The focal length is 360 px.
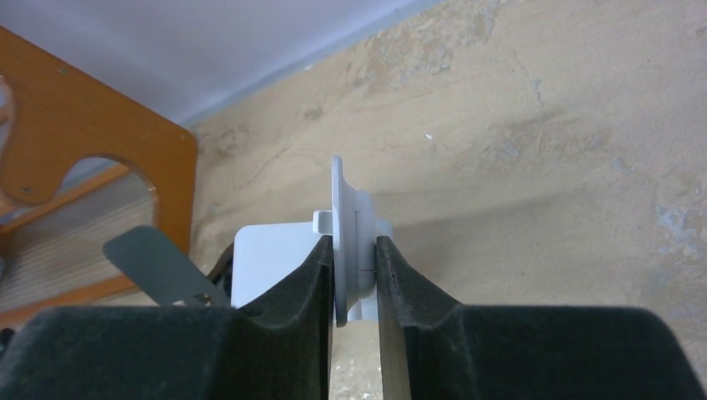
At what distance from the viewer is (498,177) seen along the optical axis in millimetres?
268

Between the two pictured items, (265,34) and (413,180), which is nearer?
(413,180)

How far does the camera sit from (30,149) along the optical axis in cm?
29.7

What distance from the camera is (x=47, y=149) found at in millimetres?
308

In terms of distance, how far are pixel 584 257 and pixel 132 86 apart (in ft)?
1.679

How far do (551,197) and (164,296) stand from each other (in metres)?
0.302

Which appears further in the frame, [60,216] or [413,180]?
[60,216]

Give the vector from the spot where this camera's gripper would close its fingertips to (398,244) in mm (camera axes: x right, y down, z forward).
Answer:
(32, 15, 140)

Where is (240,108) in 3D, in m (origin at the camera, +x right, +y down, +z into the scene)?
(-0.148, -0.120, 0.447)

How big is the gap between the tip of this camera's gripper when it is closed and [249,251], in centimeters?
12.2

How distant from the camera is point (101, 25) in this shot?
368 mm

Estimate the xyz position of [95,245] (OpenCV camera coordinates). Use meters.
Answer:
(-0.370, 0.055, 0.500)

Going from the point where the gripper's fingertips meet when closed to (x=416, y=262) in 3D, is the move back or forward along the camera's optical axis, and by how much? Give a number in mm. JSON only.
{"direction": "forward", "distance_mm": 127}

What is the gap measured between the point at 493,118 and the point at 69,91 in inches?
15.15

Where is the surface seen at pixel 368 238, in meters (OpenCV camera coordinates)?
(0.004, 0.013, 0.149)

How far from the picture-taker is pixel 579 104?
0.256 meters

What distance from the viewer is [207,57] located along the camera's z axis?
0.423 metres

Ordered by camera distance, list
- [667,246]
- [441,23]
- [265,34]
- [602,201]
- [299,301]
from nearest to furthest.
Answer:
[299,301] → [667,246] → [602,201] → [441,23] → [265,34]

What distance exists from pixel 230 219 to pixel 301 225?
17.6 cm

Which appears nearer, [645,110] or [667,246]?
[667,246]

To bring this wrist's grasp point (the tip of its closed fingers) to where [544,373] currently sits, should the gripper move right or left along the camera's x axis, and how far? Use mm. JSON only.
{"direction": "right", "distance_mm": 18}

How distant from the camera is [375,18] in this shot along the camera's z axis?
0.391 meters

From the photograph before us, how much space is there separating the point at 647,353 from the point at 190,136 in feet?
1.631

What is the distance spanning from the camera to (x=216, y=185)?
0.420 meters

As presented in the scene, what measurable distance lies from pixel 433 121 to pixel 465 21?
10.3cm

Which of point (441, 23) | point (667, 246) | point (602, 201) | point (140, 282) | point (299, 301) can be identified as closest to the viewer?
point (299, 301)

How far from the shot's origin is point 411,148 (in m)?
0.311
